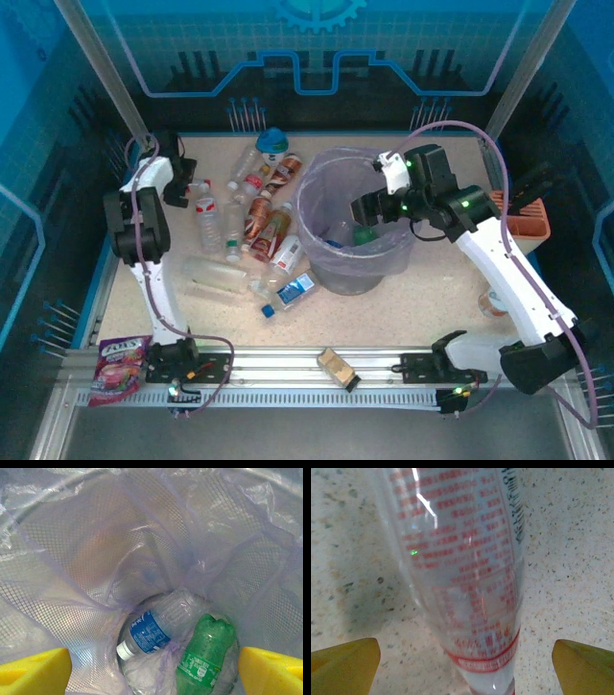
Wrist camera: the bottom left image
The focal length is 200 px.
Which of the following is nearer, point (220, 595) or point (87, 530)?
point (87, 530)

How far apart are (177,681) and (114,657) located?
113 mm

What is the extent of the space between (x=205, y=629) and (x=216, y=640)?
0.02 m

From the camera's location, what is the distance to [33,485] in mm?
137

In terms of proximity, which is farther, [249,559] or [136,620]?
[136,620]

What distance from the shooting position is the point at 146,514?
0.612ft

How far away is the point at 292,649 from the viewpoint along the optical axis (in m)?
0.17

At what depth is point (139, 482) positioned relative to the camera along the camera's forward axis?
0.505 ft

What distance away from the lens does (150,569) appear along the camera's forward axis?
278 mm

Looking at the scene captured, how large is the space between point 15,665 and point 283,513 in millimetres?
150

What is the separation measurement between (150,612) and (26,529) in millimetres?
223

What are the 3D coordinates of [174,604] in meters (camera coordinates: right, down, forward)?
(0.038, 0.037, 0.318)

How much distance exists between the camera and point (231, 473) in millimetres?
121

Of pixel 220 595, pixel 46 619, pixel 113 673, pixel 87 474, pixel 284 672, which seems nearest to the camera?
pixel 284 672

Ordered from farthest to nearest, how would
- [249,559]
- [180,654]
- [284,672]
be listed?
[180,654] > [249,559] > [284,672]

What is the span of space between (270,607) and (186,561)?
4.01 inches

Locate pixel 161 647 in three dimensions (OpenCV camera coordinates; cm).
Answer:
(1.7, 11.6, 34.3)

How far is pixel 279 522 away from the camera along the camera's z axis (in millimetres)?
119

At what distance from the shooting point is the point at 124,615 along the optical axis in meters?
0.36

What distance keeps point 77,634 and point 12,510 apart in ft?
0.52

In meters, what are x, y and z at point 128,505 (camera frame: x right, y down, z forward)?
(-0.020, -0.067, 0.174)

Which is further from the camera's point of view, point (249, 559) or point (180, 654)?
point (180, 654)

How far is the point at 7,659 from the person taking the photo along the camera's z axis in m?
0.16
